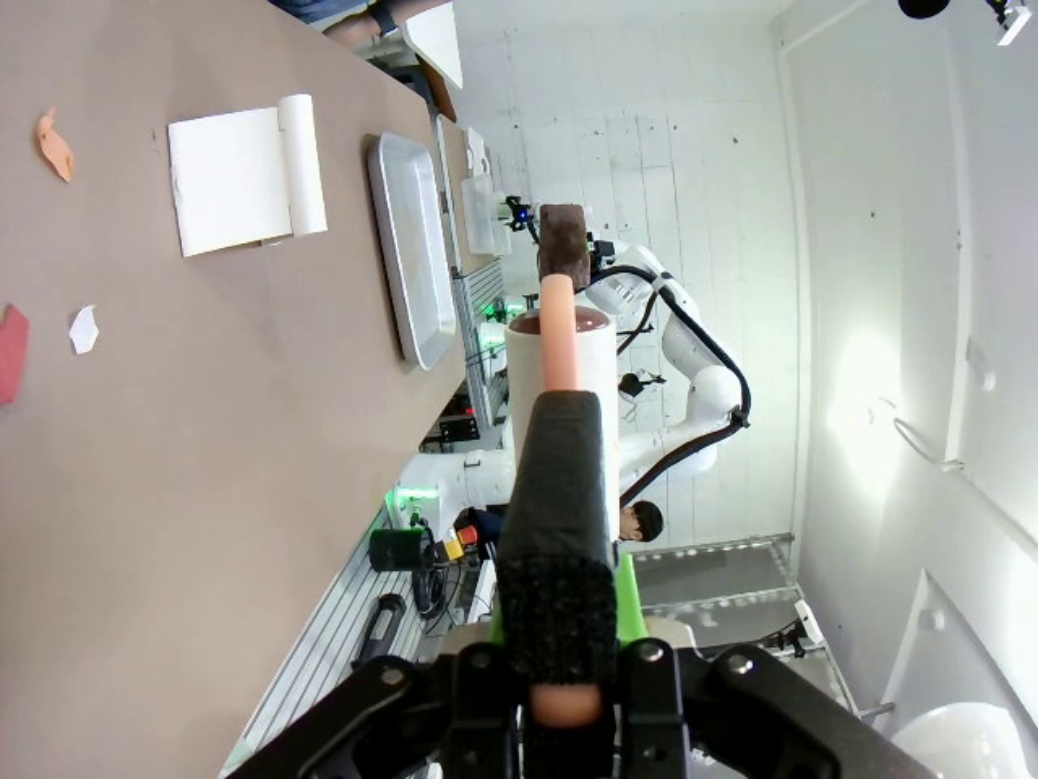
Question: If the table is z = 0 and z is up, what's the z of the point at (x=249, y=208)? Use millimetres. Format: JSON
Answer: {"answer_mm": 47}

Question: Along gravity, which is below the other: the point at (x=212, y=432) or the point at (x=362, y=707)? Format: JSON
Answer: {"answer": "point at (x=212, y=432)"}

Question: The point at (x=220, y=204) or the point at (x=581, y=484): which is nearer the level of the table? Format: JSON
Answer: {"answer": "point at (x=220, y=204)"}

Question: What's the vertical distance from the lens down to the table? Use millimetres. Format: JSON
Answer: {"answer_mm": 280}

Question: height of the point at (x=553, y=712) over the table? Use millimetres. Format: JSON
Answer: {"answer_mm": 269}

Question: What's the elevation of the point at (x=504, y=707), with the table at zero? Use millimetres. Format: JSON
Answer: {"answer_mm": 261}

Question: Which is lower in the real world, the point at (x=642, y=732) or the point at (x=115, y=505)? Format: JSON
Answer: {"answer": "point at (x=115, y=505)"}

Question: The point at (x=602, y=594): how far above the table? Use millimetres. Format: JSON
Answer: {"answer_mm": 278}

